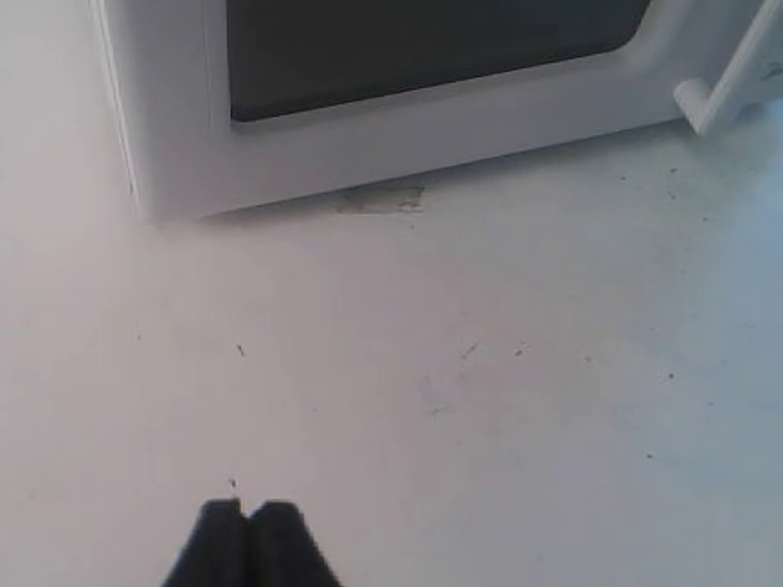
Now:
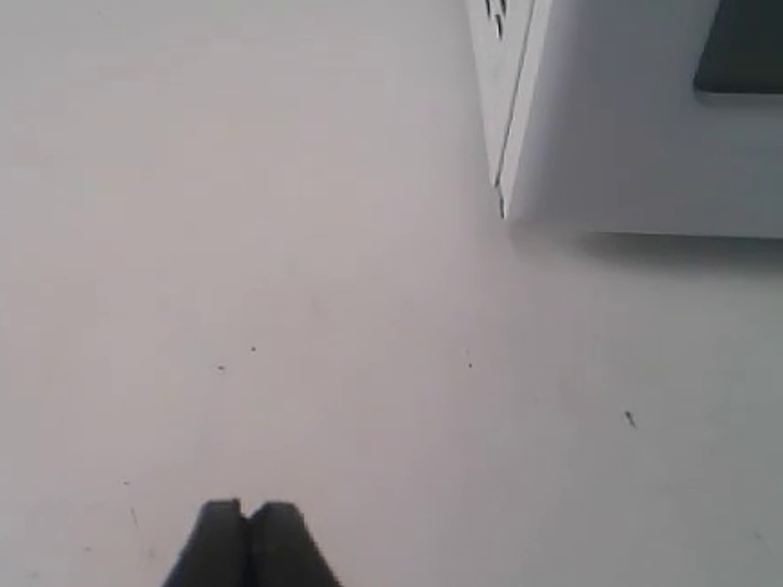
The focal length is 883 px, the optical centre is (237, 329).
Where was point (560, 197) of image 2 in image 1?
[170, 203]
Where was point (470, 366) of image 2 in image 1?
[137, 338]
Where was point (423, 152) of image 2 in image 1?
[78, 150]
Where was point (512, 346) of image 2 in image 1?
[162, 314]
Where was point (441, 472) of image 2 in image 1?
[129, 424]
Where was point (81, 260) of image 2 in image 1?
out of view
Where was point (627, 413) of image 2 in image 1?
[236, 346]
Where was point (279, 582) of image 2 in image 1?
on the gripper
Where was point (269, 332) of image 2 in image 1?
out of view
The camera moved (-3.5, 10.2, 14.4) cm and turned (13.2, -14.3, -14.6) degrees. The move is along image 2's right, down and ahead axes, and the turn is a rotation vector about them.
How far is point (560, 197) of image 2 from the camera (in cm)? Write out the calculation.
Match in image 1: (170, 203)
Lens distortion: small
With the camera's turn undone = (170, 203) rotated by (-13.2, 14.3, 14.6) degrees = (399, 422)
Shift in y = 422 − 197 = 225 px
Pixels from centre = 422 − 329 = 93 px
Depth = (focal length × move down − pixels from centre × move ahead) / shift = (883 × 10.2 − 93 × 14.4) / 225 = (9006.6 − 1339.2) / 225 = 7667.4 / 225 = 34.1 cm
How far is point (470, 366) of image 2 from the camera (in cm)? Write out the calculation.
Match in image 1: (137, 338)
Lens distortion: small
With the camera's turn undone = (137, 338) rotated by (-13.2, 14.3, 14.6) degrees = (332, 547)
Shift in y = 547 − 366 = 181 px
Pixels from centre = 547 − 329 = 218 px
Depth = (focal length × move down − pixels from centre × move ahead) / shift = (883 × 10.2 − 218 × 14.4) / 181 = (9006.6 − 3139.2) / 181 = 5867.4 / 181 = 32.4 cm
